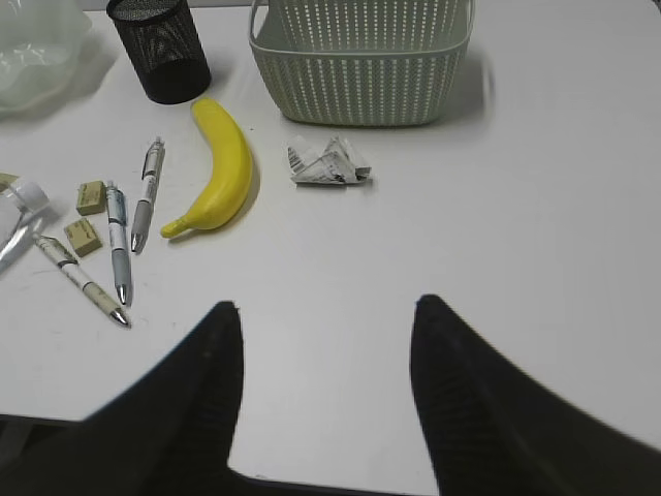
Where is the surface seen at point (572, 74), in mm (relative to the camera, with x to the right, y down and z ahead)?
(249, -160, 532)

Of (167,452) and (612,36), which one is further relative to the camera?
(612,36)

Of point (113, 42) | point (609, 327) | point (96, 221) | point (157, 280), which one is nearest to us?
point (609, 327)

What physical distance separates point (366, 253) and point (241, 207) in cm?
12.7

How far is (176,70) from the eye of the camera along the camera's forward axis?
1.793 ft

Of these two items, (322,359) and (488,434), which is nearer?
(488,434)

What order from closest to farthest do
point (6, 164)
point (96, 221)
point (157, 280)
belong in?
point (157, 280)
point (96, 221)
point (6, 164)

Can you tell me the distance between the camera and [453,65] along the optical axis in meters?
0.448

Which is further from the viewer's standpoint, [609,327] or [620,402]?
[609,327]

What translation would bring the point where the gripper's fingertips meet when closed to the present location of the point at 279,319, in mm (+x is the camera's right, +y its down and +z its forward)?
(-39, 44, 264)

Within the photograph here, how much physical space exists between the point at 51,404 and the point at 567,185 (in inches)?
17.31

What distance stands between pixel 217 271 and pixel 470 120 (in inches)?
11.23

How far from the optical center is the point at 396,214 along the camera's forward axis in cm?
43.8

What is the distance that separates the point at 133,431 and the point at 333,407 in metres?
0.288

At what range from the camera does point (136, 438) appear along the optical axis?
0.067 meters

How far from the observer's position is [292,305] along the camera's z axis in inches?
15.41

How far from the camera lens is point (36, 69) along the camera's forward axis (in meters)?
0.560

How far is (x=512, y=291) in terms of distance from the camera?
14.96 inches

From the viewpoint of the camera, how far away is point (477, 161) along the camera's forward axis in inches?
18.41

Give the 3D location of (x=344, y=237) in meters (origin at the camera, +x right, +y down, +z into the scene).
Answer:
(0.010, 0.007, 0.428)

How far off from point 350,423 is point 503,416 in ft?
0.916

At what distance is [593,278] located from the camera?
1.248ft

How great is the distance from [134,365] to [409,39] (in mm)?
434

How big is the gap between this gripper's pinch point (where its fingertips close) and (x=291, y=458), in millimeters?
237

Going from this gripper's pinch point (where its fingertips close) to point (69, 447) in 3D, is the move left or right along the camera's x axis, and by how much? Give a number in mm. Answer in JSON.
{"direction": "left", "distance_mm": 32}

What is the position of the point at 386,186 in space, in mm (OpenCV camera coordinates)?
(49, -38, 460)

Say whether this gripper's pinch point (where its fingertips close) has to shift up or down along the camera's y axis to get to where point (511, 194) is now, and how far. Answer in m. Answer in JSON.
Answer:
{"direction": "up", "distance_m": 0.055}
